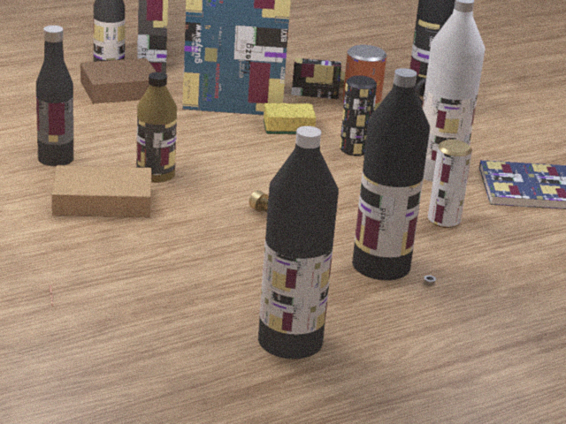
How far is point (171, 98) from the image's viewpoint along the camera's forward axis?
200.9cm

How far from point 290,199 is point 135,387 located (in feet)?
1.01

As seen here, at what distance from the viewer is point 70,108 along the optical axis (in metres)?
2.04

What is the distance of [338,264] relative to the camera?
1.87 meters

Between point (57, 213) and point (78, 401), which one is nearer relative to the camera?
point (78, 401)

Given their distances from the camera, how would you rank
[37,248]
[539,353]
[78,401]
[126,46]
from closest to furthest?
[78,401] → [539,353] → [37,248] → [126,46]

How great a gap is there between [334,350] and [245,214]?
381 mm

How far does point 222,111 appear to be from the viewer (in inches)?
90.94

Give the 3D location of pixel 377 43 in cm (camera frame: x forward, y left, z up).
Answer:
(267.5, -20.1, 36.0)

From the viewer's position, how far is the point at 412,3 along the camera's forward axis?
2.92m

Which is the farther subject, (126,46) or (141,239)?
(126,46)

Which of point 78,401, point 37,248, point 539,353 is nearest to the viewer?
point 78,401

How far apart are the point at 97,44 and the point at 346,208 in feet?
2.16

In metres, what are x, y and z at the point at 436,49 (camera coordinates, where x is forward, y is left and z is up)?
(2.029, -0.249, 0.263)

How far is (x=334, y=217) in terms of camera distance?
5.172 ft

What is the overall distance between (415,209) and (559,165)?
48.6 centimetres

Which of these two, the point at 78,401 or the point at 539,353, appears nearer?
the point at 78,401

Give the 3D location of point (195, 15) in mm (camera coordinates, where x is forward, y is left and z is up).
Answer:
(2220, 156, 349)

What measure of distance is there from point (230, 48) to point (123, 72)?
0.23 metres

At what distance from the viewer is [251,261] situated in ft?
6.09

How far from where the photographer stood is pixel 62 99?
6.638 feet

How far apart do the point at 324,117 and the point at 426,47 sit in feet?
0.83

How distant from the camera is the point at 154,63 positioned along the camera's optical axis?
243.3cm
